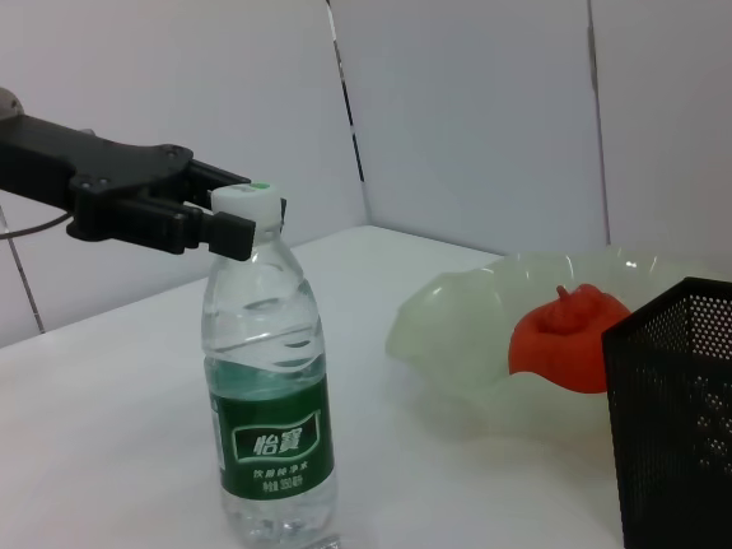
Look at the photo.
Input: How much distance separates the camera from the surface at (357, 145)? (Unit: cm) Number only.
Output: 97.1
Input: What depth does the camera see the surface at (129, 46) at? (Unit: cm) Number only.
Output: 81.5
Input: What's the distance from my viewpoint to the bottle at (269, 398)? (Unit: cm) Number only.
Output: 36.4
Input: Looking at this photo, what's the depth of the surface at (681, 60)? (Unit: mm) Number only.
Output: 530
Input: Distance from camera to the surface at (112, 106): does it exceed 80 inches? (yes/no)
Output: No.
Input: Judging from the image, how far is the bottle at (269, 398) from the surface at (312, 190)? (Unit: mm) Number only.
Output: 618
